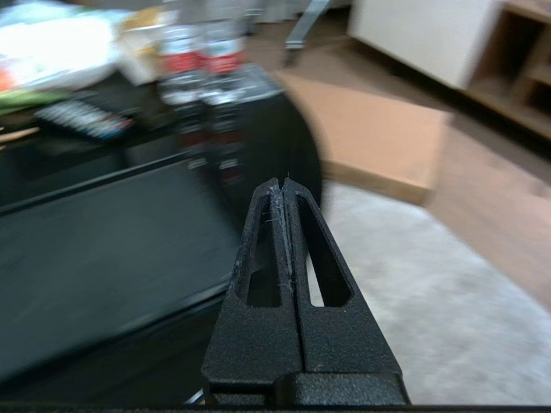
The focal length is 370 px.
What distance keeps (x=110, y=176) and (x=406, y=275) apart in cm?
76.2

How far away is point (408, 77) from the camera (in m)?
1.75

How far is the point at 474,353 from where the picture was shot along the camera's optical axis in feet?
2.78

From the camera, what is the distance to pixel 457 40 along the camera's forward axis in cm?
143.9

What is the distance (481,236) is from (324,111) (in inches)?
28.43

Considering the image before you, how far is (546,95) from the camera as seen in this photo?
1.41 metres

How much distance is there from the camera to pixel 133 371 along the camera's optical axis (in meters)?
0.37

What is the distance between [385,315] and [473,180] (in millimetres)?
626

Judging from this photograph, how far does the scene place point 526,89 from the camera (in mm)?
1323

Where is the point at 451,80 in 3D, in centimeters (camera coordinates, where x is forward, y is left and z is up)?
(152.7, -68.6, 49.5)

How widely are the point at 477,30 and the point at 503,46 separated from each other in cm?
12.4

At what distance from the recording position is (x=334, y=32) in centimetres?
214.7

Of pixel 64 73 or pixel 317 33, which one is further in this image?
pixel 317 33

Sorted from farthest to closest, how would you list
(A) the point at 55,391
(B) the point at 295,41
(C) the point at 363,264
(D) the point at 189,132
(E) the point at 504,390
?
(B) the point at 295,41, (C) the point at 363,264, (E) the point at 504,390, (D) the point at 189,132, (A) the point at 55,391

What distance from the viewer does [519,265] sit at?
103.2 cm

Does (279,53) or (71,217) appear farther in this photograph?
(279,53)

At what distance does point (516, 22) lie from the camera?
133.6cm

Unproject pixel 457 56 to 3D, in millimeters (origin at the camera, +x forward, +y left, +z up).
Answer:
(1459, -679, 563)

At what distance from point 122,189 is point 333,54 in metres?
1.69

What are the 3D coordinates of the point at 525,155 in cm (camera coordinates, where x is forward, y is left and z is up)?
(135.9, -86.2, 17.5)

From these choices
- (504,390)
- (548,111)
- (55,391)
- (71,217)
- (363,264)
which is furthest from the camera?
(548,111)

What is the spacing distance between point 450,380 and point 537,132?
1.08m

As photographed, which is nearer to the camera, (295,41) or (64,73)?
(64,73)
